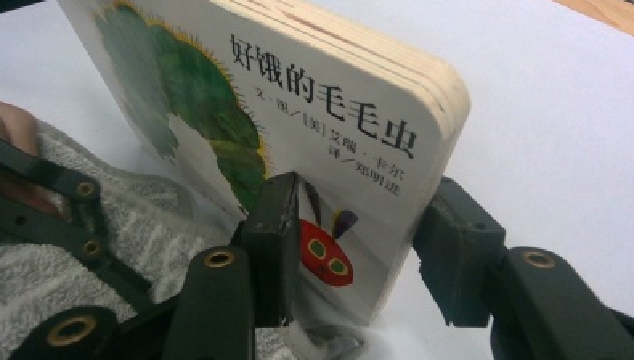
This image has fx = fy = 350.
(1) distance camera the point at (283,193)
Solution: ~3.4 in
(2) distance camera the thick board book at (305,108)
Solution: ~3.1 in
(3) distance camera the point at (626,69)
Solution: ~9.7 in
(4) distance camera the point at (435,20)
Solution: ~11.6 in
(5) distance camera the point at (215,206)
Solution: ~7.7 in
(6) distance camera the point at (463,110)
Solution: ~2.5 in
